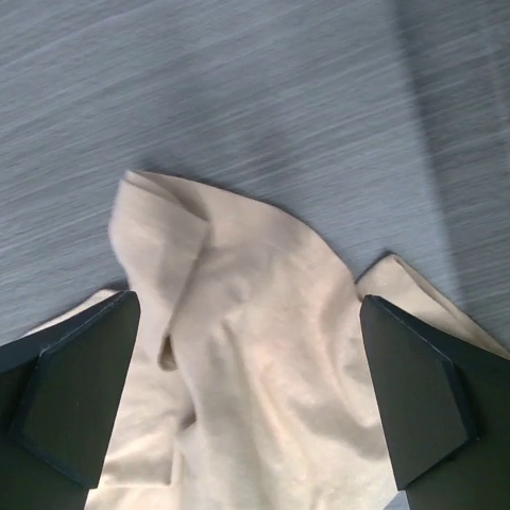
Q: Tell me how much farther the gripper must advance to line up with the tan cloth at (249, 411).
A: ~1.8 cm.
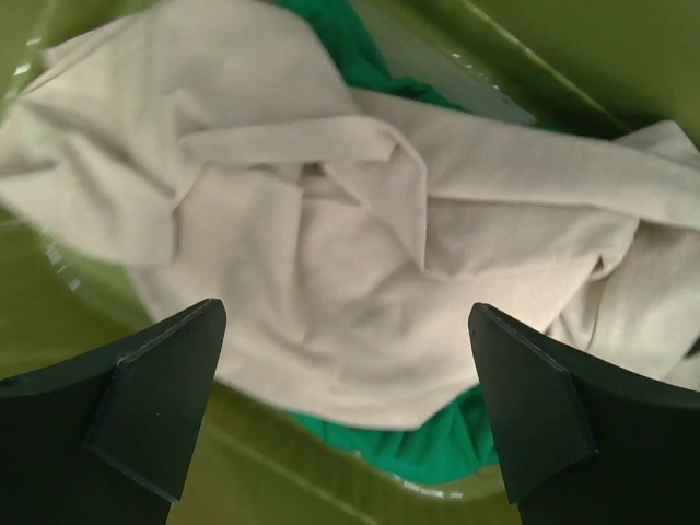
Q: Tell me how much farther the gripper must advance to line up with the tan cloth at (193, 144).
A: ~6.8 cm.
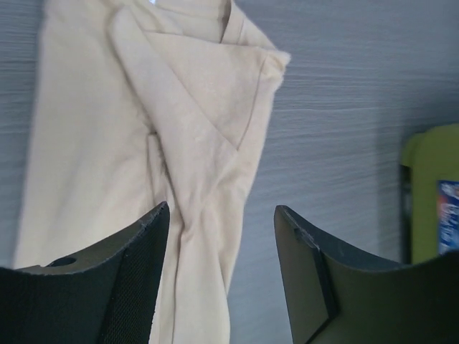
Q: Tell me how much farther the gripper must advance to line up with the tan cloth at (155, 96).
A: ~16.2 cm.
